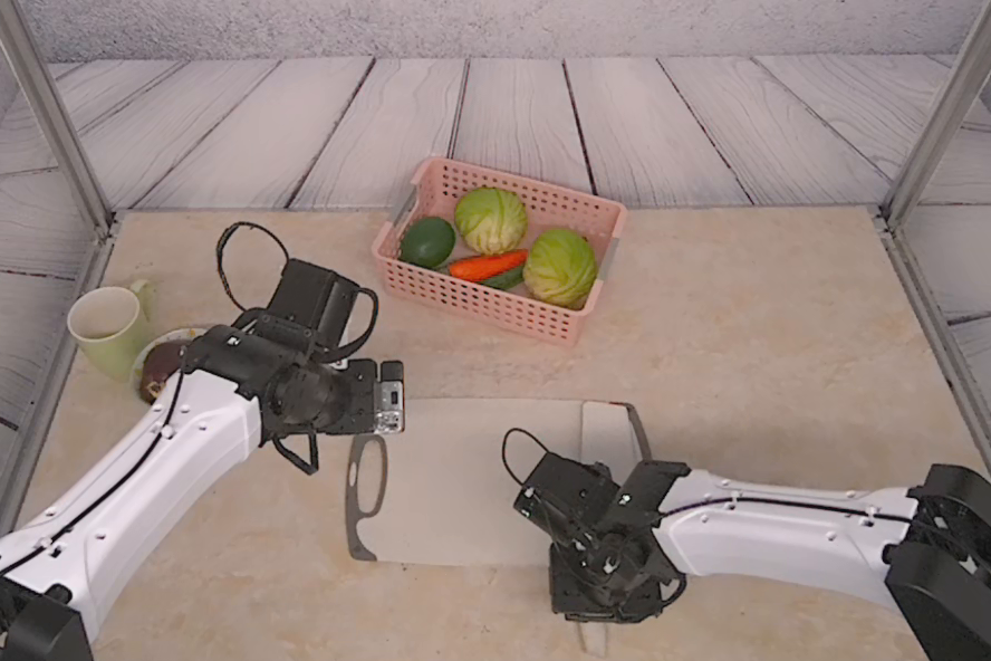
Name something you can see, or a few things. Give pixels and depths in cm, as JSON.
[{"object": "pink plastic basket", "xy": [440, 184], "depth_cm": 122.1}, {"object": "orange carrot", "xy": [473, 270], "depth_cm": 112.9}, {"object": "green avocado", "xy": [426, 240], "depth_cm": 114.4}]
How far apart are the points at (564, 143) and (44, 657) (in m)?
0.929
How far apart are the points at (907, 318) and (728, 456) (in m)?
0.345
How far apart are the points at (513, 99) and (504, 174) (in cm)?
11.6
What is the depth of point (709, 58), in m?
1.081
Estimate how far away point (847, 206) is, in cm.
126.1
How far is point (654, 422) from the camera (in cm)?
101.5
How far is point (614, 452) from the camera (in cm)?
97.8
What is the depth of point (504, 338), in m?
1.088
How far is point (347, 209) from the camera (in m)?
1.267
